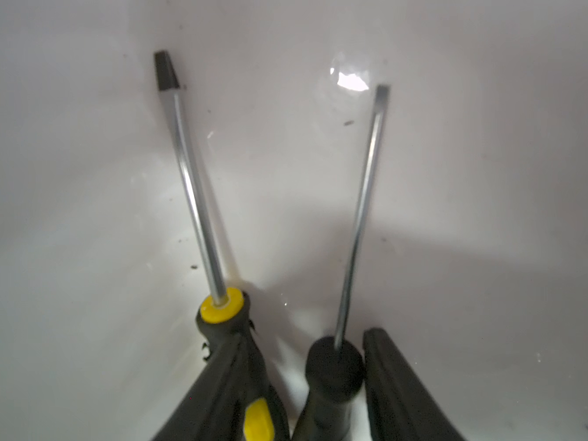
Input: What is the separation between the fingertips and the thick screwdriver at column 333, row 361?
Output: 0.9 cm
